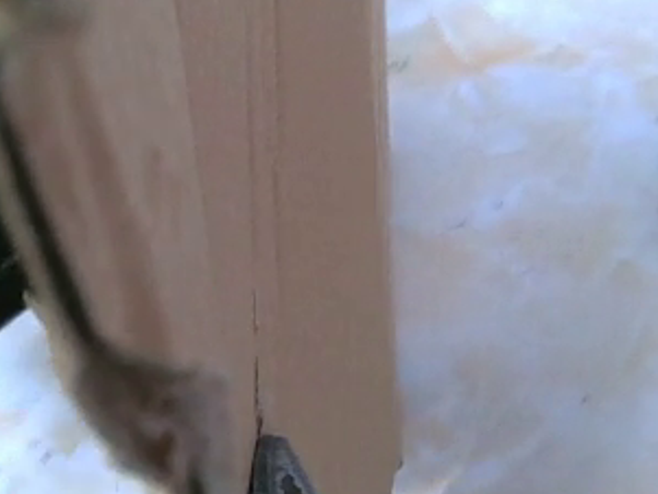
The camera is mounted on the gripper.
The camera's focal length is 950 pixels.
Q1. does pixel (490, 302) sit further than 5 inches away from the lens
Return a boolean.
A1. True

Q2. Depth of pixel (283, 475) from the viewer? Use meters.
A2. 0.123 meters

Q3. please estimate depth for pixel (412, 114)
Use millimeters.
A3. 316 millimeters

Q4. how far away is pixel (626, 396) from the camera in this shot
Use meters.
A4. 0.254 meters

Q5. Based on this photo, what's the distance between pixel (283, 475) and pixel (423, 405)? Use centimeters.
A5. 15.0 centimeters

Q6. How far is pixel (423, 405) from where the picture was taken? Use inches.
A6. 10.5 inches

